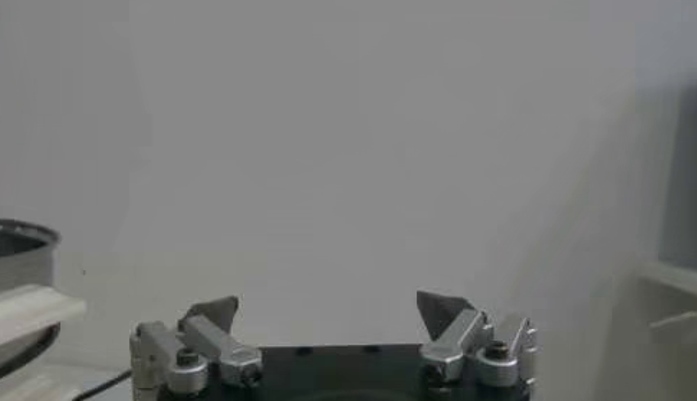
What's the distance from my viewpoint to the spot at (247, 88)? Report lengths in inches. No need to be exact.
Estimated at 23 in.
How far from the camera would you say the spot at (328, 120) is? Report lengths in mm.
About 586 mm.
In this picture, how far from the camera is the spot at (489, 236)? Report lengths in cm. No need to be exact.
60 cm from the camera.
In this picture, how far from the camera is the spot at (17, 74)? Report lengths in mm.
588 mm, roughly.
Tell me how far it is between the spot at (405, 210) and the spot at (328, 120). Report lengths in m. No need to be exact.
Looks like 0.15 m.
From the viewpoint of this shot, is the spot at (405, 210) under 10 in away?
no
